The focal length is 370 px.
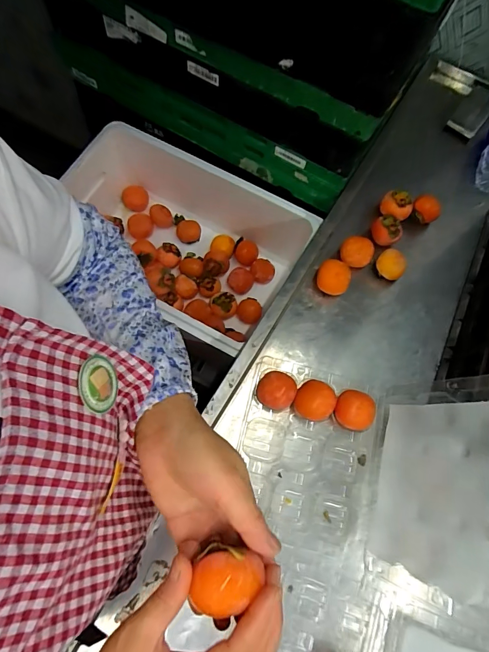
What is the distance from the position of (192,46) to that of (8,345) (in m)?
0.56

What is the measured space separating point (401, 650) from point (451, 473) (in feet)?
0.74

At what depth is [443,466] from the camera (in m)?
0.41

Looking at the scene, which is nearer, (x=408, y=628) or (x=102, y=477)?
(x=102, y=477)

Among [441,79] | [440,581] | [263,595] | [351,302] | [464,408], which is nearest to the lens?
[263,595]

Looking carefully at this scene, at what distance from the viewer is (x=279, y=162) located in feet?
2.10

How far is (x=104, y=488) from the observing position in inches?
9.85

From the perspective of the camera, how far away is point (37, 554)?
0.20 metres

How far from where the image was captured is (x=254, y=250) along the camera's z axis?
765mm

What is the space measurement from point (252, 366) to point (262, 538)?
300 mm

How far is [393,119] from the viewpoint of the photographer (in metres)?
0.84

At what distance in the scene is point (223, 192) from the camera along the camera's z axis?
2.350 feet

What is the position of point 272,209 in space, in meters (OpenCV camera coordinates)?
(0.052, -0.216, 0.680)

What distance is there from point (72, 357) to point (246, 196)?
0.54 m

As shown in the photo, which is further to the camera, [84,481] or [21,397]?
[84,481]

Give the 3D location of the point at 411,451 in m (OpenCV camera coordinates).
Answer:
(0.206, 0.155, 0.453)

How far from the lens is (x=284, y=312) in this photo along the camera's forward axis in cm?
56.5

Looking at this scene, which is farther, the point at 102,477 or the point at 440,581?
the point at 440,581

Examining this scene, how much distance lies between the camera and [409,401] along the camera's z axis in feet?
1.57

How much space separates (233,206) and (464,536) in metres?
0.63

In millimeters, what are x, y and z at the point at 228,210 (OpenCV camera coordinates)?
(-33, -239, 762)

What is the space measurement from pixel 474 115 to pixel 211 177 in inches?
22.27

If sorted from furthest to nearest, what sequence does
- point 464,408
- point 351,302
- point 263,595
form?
point 351,302, point 464,408, point 263,595
